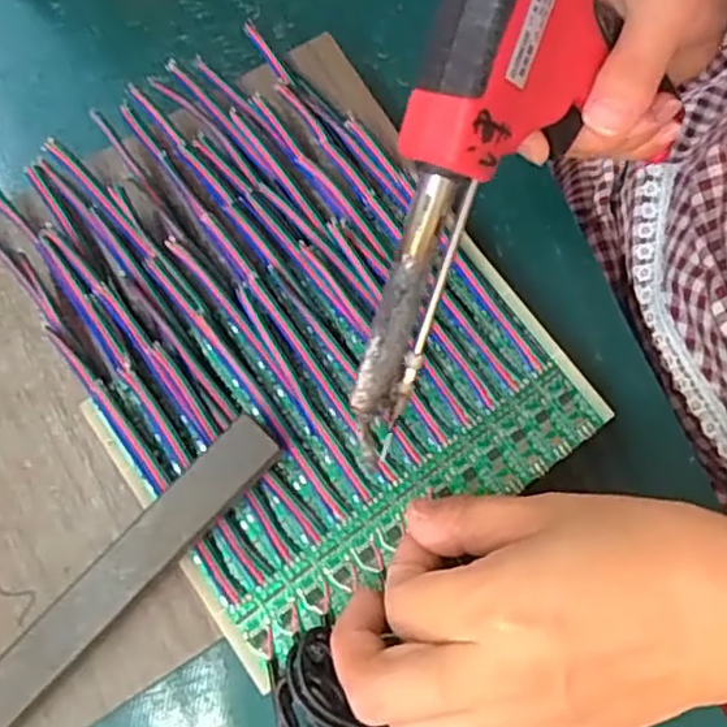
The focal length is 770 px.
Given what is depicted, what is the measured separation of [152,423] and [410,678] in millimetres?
139

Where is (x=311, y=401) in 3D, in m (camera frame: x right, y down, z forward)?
(-0.020, 0.014, 0.308)

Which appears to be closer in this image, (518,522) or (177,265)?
(518,522)

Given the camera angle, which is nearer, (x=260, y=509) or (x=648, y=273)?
(x=260, y=509)

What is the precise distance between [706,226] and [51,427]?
31.0cm

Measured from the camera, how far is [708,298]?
353 millimetres

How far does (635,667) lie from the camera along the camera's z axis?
23.0 centimetres

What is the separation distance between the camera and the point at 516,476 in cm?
29.8

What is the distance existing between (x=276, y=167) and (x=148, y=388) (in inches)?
4.07

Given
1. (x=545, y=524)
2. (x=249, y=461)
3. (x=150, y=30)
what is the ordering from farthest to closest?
(x=150, y=30) → (x=249, y=461) → (x=545, y=524)

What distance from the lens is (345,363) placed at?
1.009 ft

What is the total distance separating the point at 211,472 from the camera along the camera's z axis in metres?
0.287

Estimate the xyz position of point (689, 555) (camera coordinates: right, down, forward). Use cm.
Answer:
(10.0, 5.9, 23.3)

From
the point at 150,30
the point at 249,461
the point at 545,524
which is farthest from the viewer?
the point at 150,30

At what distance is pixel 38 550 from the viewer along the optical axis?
30.4cm

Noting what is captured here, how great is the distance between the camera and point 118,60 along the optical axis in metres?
0.382

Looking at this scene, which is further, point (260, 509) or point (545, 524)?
point (260, 509)

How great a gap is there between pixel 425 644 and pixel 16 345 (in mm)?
199

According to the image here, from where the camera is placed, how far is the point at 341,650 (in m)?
0.258

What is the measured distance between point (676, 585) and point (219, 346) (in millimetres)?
187

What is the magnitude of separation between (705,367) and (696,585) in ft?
0.551

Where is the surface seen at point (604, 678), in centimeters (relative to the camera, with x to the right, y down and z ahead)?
(7.1, 9.2, 23.0)

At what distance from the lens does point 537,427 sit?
30.1 centimetres
